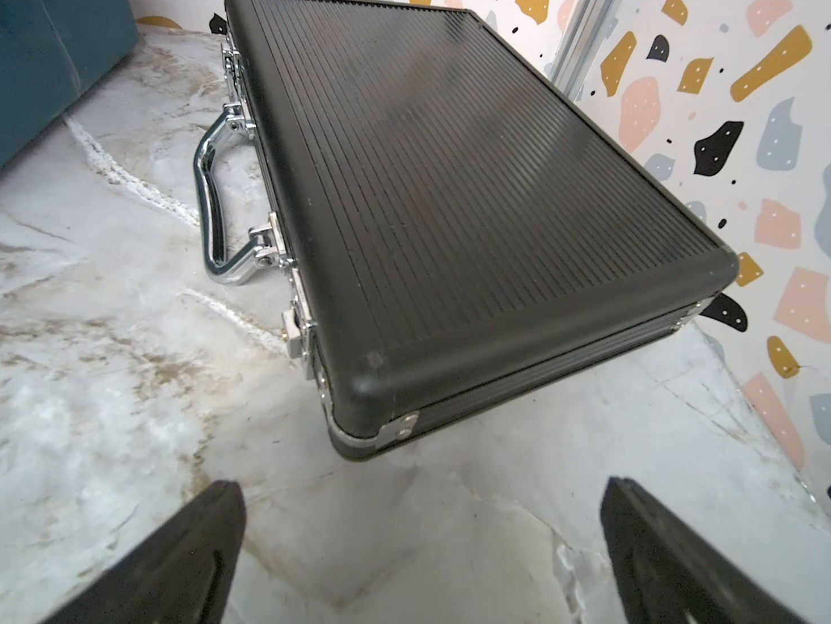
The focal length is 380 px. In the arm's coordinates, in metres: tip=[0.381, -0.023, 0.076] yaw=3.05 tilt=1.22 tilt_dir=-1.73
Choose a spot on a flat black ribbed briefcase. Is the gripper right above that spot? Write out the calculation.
Flat black ribbed briefcase: at (455, 179)
Spot straight below the gripper: (396, 550)
Error right in the image ≈ 0.012 m
Error up in the image ≈ 0.126 m
Image right, in the arm's axes = (cos(yaw), sin(yaw)) = (cos(3.05), sin(3.05)) = (-0.996, 0.091)
Image up, in the arm's axes = (-sin(yaw), cos(yaw)) = (-0.091, -0.996)
Move = error right * image right + error up * image up = 0.012 * (-0.996, 0.091) + 0.126 * (-0.091, -0.996) = (-0.023, -0.124) m
Target = tip + move = (0.381, -0.023) + (-0.023, -0.124) = (0.358, -0.147) m
Length of the move = sqrt((-0.023)^2 + (-0.124)^2) = 0.126 m
Lined up (within 0.02 m)? 0.126 >= 0.02, so no
